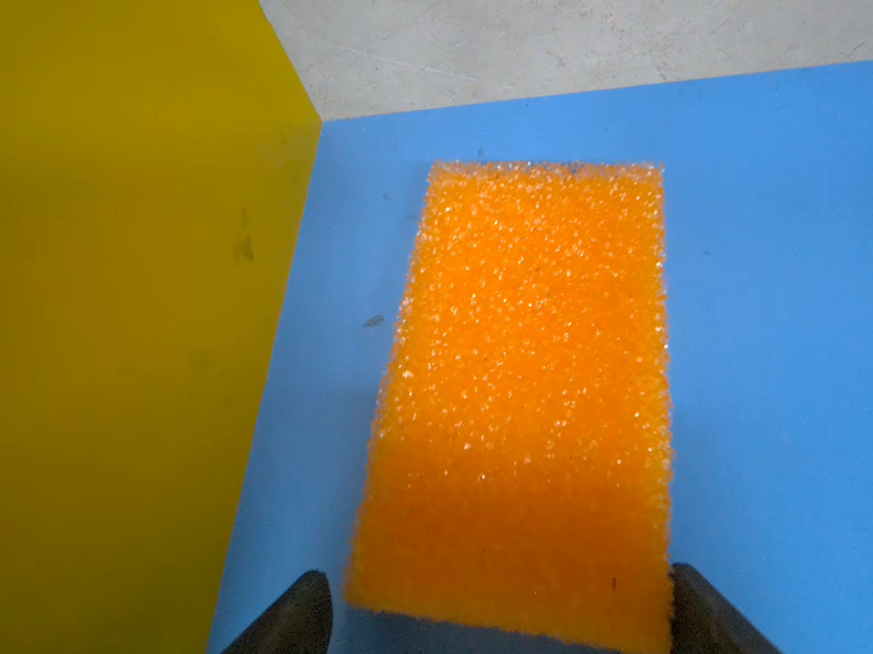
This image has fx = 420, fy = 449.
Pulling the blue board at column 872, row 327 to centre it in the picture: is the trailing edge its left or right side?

right

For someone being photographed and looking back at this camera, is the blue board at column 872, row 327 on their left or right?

left

